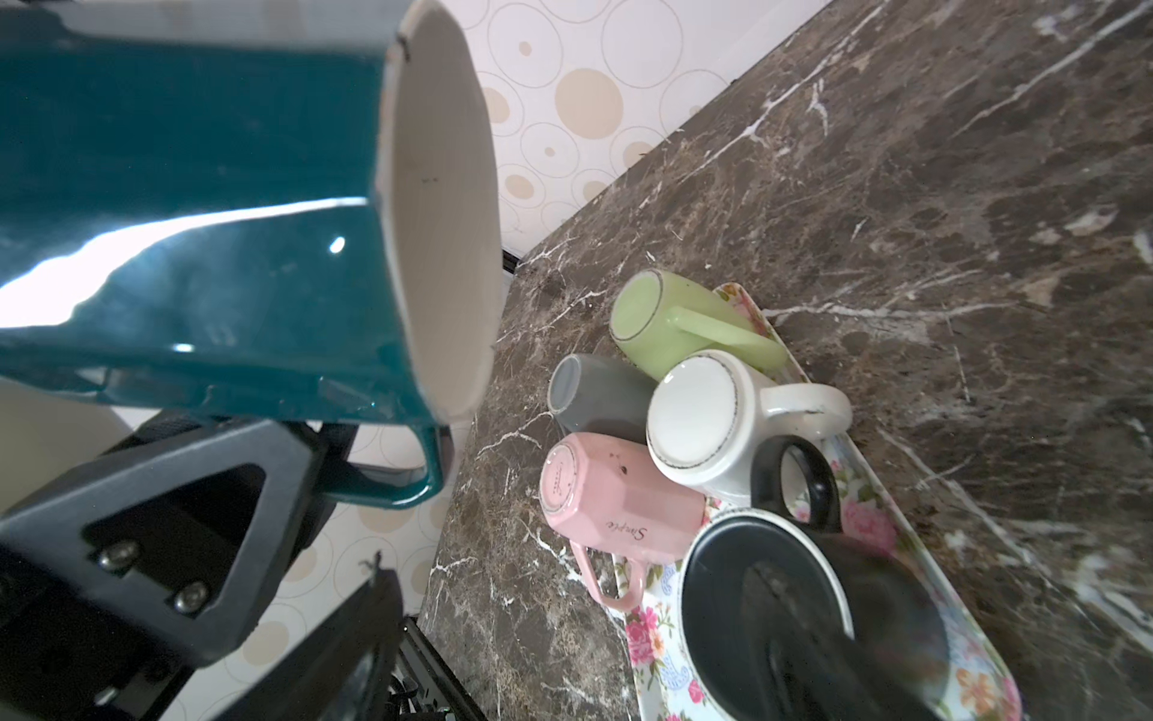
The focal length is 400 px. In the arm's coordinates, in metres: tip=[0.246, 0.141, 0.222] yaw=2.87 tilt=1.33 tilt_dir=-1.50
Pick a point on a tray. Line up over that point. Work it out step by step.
Tray: at (982, 697)
Where the gripper would land: (924, 645)
Error right in the picture ≈ 0.014 m
Error up in the picture ≈ -0.019 m
Picture right, in the arm's axes = (cos(yaw), sin(yaw)) = (cos(2.87), sin(2.87)) = (-0.963, 0.268)
Picture up, in the arm's axes = (-sin(yaw), cos(yaw)) = (-0.268, -0.963)
Move = error right × picture right + error up × picture up = 0.014 × (-0.963, 0.268) + (-0.019) × (-0.268, -0.963) = (-0.008, 0.022) m
Goal = tip + move = (0.246, 0.141) + (-0.008, 0.022) = (0.238, 0.163) m
Distance to move = √((-0.008)² + 0.022²) = 0.023 m
Lined up before moving (within 0.02 m)? 0.023 ≥ 0.02, so no
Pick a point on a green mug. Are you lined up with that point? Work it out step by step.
Green mug: at (670, 319)
Where the gripper would land: (924, 645)
Error right in the picture ≈ -0.036 m
Error up in the picture ≈ 0.173 m
Picture right, in the arm's axes = (cos(yaw), sin(yaw)) = (cos(2.87), sin(2.87)) = (-0.963, 0.268)
Picture up, in the arm's axes = (-sin(yaw), cos(yaw)) = (-0.268, -0.963)
Move = error right × picture right + error up × picture up = -0.036 × (-0.963, 0.268) + 0.173 × (-0.268, -0.963) = (-0.012, -0.176) m
Goal = tip + move = (0.246, 0.141) + (-0.012, -0.176) = (0.234, -0.035) m
Distance to move = √((-0.012)² + (-0.176)²) = 0.176 m
Lined up (within 0.02 m)? 0.176 ≥ 0.02, so no
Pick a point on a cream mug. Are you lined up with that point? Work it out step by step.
Cream mug: at (718, 407)
Where the gripper would land: (924, 645)
Error right in the picture ≈ -0.024 m
Error up in the picture ≈ 0.106 m
Picture right, in the arm's axes = (cos(yaw), sin(yaw)) = (cos(2.87), sin(2.87)) = (-0.963, 0.268)
Picture up, in the arm's axes = (-sin(yaw), cos(yaw)) = (-0.268, -0.963)
Move = error right × picture right + error up × picture up = -0.024 × (-0.963, 0.268) + 0.106 × (-0.268, -0.963) = (-0.005, -0.109) m
Goal = tip + move = (0.246, 0.141) + (-0.005, -0.109) = (0.241, 0.032) m
Distance to move = √((-0.005)² + (-0.109)²) = 0.109 m
Lined up (within 0.02 m)? 0.109 ≥ 0.02, so no
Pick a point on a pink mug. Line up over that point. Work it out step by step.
Pink mug: at (614, 506)
Where the gripper would land: (924, 645)
Error right in the picture ≈ -0.116 m
Error up in the picture ≈ 0.078 m
Picture right, in the arm's axes = (cos(yaw), sin(yaw)) = (cos(2.87), sin(2.87)) = (-0.963, 0.268)
Picture up, in the arm's axes = (-sin(yaw), cos(yaw)) = (-0.268, -0.963)
Move = error right × picture right + error up × picture up = -0.116 × (-0.963, 0.268) + 0.078 × (-0.268, -0.963) = (0.091, -0.106) m
Goal = tip + move = (0.246, 0.141) + (0.091, -0.106) = (0.337, 0.035) m
Distance to move = √(0.091² + (-0.106)²) = 0.140 m
Lined up before moving (within 0.02 m)? 0.140 ≥ 0.02, so no
